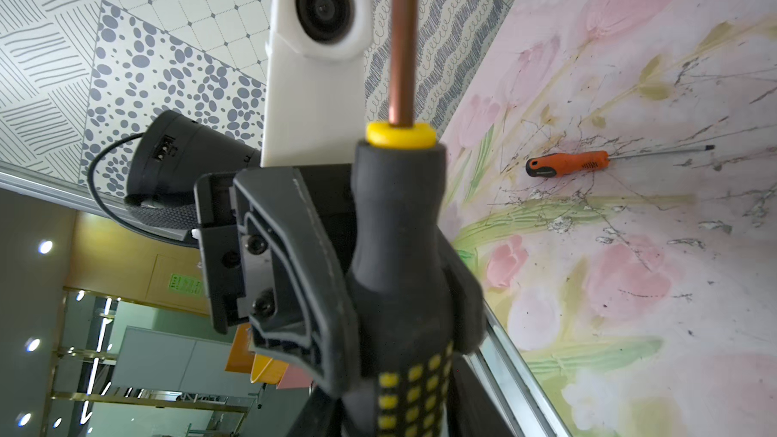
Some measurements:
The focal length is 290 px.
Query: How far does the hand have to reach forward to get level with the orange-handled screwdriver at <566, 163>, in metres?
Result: The orange-handled screwdriver at <566, 163>: 0.239 metres.
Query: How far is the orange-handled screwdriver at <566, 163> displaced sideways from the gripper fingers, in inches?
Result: About 7.2 inches to the right, I think.
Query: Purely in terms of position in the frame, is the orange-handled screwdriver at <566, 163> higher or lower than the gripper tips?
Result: The orange-handled screwdriver at <566, 163> is higher in the frame.
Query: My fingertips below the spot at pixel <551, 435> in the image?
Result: No.
